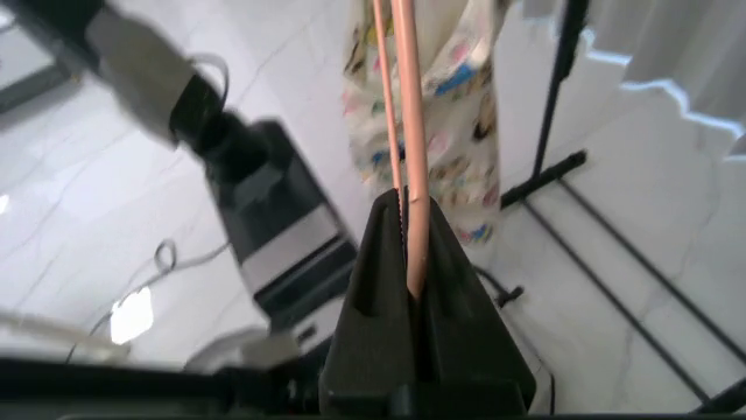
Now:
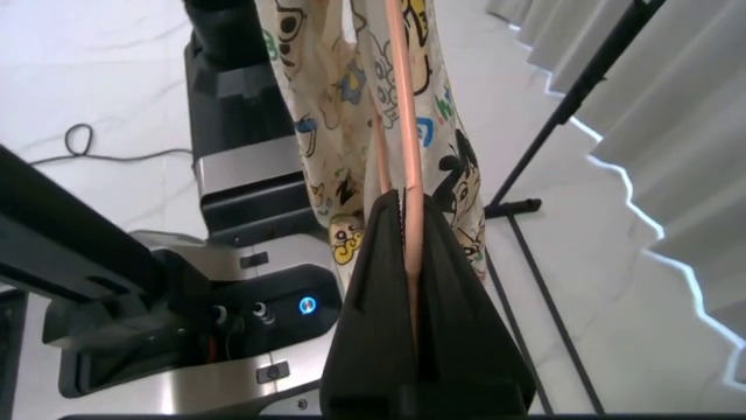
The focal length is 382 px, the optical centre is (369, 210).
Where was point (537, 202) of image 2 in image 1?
[581, 154]
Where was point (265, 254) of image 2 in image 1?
[313, 326]
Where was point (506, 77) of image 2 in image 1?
[507, 43]
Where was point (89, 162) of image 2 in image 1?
[177, 274]
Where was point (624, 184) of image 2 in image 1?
[673, 98]
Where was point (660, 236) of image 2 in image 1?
[737, 134]
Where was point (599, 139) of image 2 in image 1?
[626, 63]
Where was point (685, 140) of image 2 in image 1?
[722, 28]
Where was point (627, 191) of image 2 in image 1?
[679, 103]
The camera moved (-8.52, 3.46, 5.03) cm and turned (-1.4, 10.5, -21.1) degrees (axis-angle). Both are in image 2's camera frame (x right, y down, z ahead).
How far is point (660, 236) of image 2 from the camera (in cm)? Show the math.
In image 1: (737, 134)
Lens distortion: too large to triangulate
Depth by eye ≈ 133.3 cm
